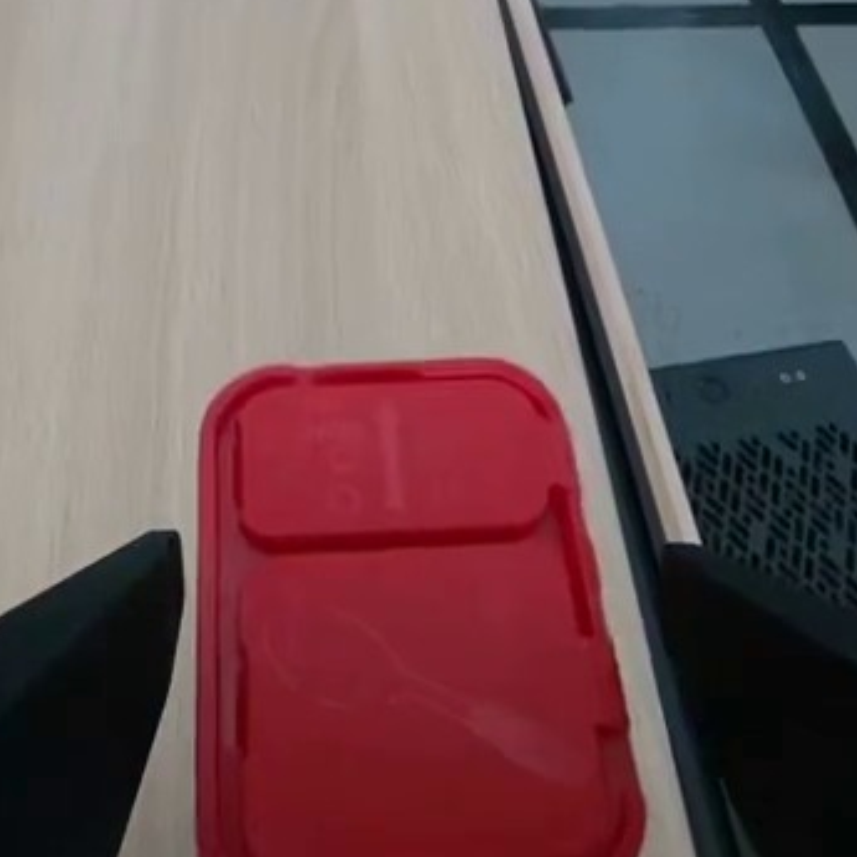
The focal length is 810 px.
Under 2.5 inches from my fingertips to the lid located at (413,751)? Reply YES or NO.
YES.

